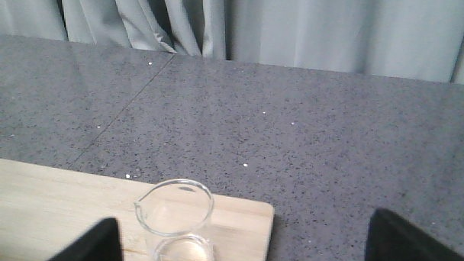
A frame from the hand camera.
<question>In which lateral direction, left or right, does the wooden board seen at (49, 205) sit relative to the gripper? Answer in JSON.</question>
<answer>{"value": "left"}</answer>
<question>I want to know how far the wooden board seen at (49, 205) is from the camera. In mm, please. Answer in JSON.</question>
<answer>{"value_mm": 317}</answer>
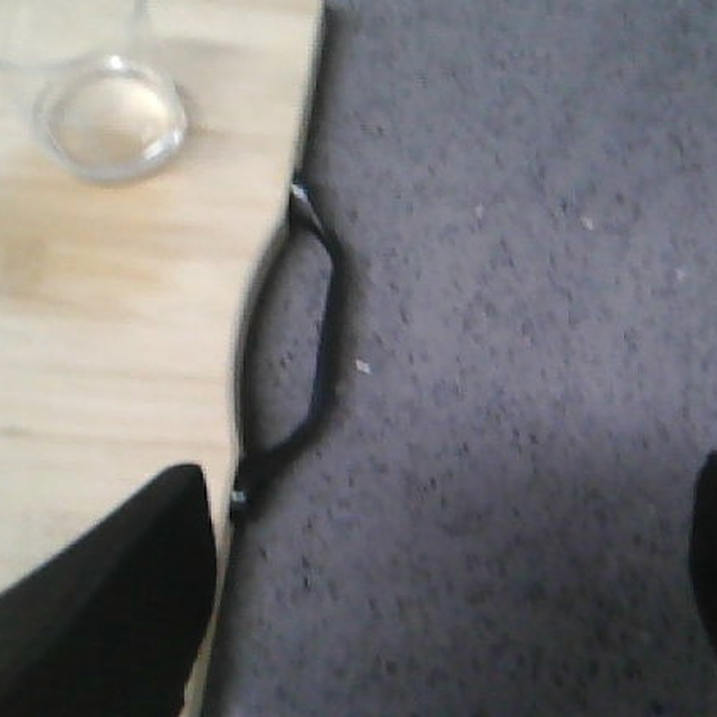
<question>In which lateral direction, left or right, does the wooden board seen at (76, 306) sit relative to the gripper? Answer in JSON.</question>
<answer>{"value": "left"}</answer>
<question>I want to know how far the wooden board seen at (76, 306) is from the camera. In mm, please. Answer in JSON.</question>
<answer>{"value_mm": 237}</answer>
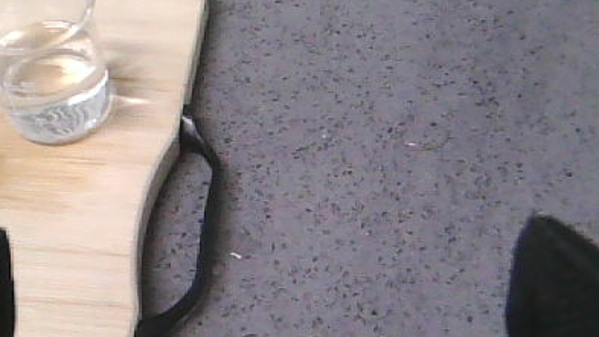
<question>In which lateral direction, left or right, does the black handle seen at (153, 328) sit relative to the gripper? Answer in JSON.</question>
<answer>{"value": "left"}</answer>
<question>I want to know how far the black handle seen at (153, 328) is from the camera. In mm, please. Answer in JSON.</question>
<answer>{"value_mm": 260}</answer>
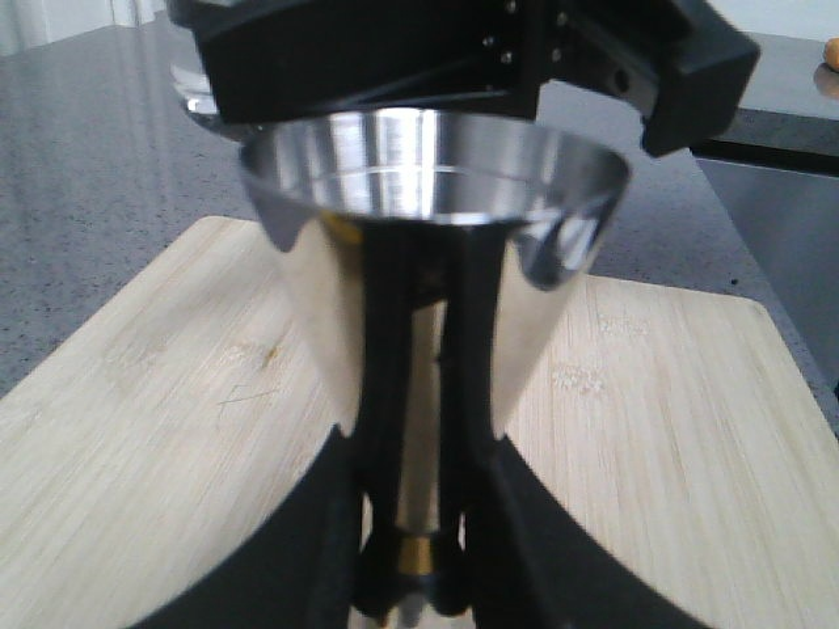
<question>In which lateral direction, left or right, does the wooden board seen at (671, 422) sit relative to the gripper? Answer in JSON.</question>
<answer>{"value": "right"}</answer>
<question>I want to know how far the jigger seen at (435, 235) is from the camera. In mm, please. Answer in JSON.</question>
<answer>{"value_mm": 60}</answer>
